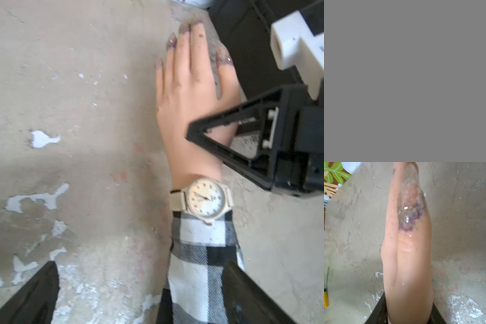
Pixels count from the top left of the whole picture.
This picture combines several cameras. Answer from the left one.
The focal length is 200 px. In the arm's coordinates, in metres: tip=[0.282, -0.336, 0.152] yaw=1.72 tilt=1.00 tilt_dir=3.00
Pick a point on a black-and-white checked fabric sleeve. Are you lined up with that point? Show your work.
Black-and-white checked fabric sleeve: pixel (203, 261)
Spot straight below the gripper: (87, 270)
Error right in the picture: about 0.077 m
Error up in the picture: about 0.006 m
Picture right, in the arm's axes = (cos(yaw), sin(yaw)) = (cos(1.72), sin(1.72)) = (-0.149, 0.989)
Picture up, in the arm's axes = (-sin(yaw), cos(yaw)) = (-0.989, -0.149)
Move = error right * picture right + error up * picture up = 0.077 * (-0.149, 0.989) + 0.006 * (-0.989, -0.149) = (-0.017, 0.075) m
Goal = tip + move = (0.282, -0.336) + (-0.017, 0.075) = (0.265, -0.261) m
Length of the move = sqrt((-0.017)^2 + 0.075^2) = 0.077 m
Lined up (within 0.02 m)? 0.077 >= 0.02, so no
